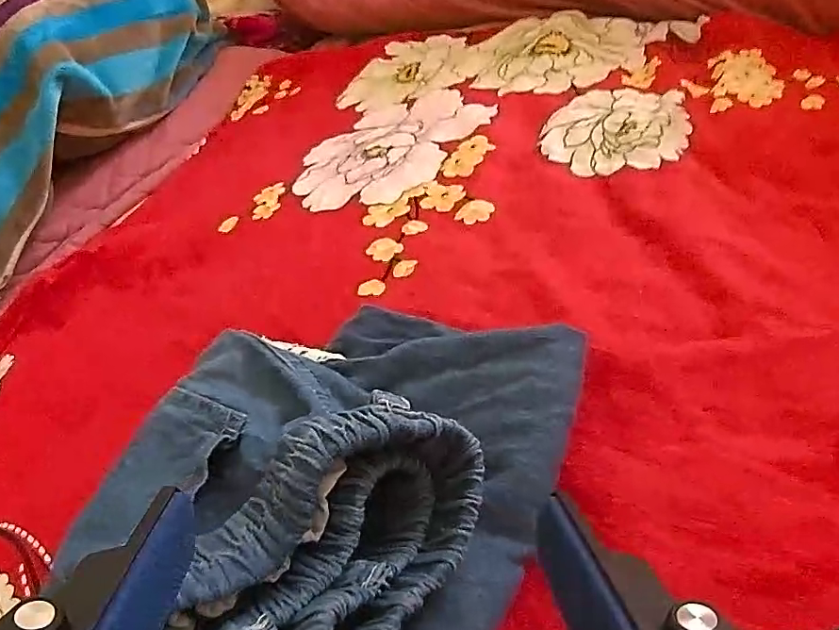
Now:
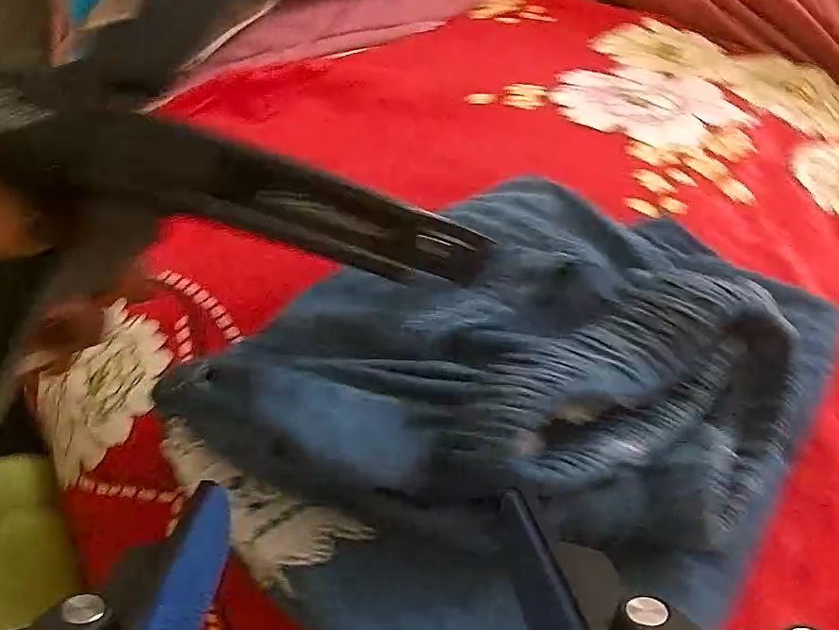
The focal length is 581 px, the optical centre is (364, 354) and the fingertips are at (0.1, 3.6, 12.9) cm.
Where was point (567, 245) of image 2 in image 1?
[231, 419]
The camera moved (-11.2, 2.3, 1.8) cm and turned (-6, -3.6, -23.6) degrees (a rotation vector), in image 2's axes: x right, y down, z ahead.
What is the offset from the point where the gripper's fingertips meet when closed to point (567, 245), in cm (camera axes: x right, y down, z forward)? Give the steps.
Match in image 1: (231, 419)
Lens distortion: small
Without the rotation = (231, 419) rotated by (6, 3.6, 23.6) degrees = (266, 309)
Parallax in x = 266 - 567 = -301 px
Pixels from centre = 266 - 364 = -98 px
Depth = (focal length * move right - pixels from centre * move ahead) / parallax = (581 * (-11.2) - (-98) * 1.8) / (-301) = (-6507.2 - (-176.4)) / (-301) = -6330.8 / (-301) = 21.0 cm
Right of the camera ≈ 7.8 cm
Down from the camera ≈ -4.2 cm
Offset = (right, down, depth) - fingertips = (7.8, -4.2, 21.0) - (0.1, 3.6, 12.9) = (7.7, -7.8, 8.1) cm
Is that point where the fingertips would close? no
